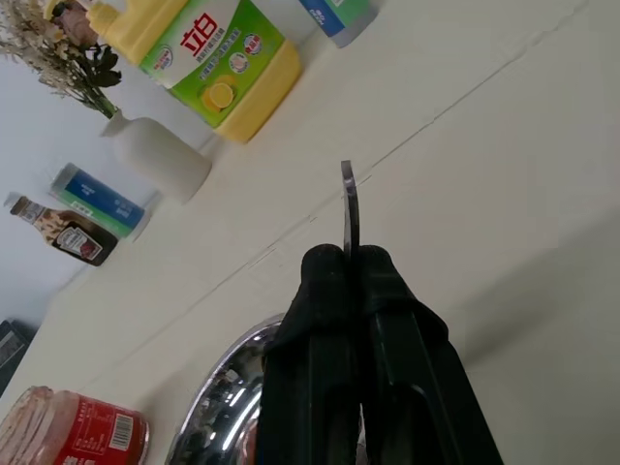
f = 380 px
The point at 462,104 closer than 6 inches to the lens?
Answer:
no
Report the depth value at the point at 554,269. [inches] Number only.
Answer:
6
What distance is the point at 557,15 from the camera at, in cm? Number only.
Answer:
22
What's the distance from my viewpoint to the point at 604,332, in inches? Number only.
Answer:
5
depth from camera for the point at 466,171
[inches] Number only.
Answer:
8
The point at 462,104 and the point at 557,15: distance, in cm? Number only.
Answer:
7
